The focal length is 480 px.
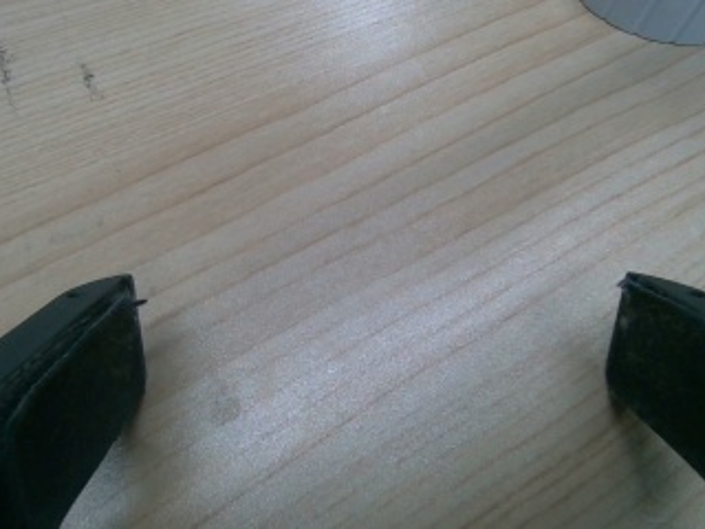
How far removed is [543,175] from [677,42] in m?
0.07

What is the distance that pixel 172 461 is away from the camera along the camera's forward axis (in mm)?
87

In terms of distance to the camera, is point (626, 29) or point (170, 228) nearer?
point (170, 228)

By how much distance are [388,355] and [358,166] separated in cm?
4.8

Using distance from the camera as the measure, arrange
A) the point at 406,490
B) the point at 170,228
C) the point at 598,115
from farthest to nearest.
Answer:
the point at 598,115 → the point at 170,228 → the point at 406,490

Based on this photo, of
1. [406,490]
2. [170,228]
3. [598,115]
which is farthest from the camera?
[598,115]

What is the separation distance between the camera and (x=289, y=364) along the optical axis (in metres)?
0.10

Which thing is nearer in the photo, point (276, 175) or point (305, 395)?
point (305, 395)

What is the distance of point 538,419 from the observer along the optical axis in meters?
0.09

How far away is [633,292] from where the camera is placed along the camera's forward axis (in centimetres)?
8.2

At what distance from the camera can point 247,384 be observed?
0.09 m

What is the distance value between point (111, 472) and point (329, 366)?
1.77 inches

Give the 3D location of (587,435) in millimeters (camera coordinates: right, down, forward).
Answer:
(44, 33, 93)

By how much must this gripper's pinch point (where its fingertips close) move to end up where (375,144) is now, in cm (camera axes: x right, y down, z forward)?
(0.2, -3.7, 0.9)

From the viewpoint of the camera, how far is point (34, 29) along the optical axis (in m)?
0.14

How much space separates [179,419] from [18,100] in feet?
0.33

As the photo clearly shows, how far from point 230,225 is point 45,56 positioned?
0.08 metres

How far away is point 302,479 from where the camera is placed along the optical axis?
3.41 inches

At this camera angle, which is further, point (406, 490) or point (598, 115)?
point (598, 115)

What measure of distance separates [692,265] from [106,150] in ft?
0.47

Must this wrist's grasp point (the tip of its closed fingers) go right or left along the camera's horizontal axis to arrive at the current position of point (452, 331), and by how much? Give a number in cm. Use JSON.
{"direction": "right", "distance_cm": 1.7}

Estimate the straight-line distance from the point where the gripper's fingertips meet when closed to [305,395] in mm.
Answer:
30

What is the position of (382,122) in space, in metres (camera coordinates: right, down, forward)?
(0.008, -0.037, 0.126)

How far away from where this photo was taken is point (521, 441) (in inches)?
3.62

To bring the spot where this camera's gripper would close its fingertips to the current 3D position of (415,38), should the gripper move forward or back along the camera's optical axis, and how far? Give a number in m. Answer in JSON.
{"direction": "forward", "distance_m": 0.028}

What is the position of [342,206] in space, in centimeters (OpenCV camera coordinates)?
(-0.3, -1.4, 11.4)

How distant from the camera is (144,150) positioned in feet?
0.39
